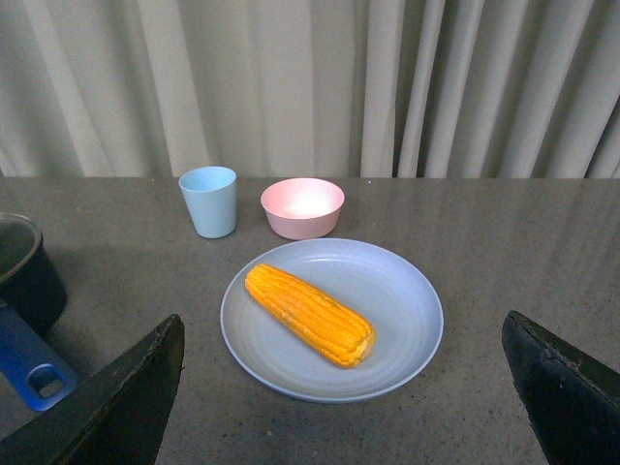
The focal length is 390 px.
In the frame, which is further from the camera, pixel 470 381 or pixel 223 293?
pixel 223 293

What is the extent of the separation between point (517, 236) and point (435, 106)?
25.5 centimetres

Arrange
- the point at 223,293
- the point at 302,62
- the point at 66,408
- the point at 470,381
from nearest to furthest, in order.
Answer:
the point at 66,408 < the point at 470,381 < the point at 223,293 < the point at 302,62

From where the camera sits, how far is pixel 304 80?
619 millimetres

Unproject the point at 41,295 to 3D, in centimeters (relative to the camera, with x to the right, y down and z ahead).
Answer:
(-28.4, 6.2, 40.4)

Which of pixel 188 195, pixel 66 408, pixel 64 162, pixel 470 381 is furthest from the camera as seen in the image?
pixel 64 162

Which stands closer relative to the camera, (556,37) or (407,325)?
(407,325)

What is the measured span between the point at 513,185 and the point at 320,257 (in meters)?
0.44

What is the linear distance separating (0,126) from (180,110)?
34.0 cm

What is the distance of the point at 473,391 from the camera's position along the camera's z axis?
347 mm

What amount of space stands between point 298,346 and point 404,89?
46.1 centimetres

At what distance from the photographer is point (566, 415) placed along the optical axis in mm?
78

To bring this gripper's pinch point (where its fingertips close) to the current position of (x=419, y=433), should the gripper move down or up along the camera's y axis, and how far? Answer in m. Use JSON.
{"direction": "down", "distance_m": 0.139}

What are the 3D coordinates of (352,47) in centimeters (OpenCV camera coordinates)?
(6.6, -29.8, 60.4)

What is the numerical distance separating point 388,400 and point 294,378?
3.43 inches

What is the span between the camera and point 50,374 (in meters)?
0.27

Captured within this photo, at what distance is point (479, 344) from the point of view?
393 millimetres

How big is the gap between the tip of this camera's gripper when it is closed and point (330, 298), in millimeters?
286

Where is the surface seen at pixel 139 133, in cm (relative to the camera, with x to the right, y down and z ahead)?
(-31.8, -19.3, 71.2)

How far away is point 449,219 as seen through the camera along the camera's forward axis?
603 mm

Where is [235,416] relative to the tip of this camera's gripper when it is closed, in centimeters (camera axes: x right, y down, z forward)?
(-7.2, 13.1, 22.9)

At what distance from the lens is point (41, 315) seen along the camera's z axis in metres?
0.41

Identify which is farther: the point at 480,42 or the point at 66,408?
the point at 480,42

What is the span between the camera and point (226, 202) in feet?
1.74

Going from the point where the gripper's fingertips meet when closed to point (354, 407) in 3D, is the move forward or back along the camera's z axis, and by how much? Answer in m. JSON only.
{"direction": "forward", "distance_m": 0.235}

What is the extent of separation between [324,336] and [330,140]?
430mm

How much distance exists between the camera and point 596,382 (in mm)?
72
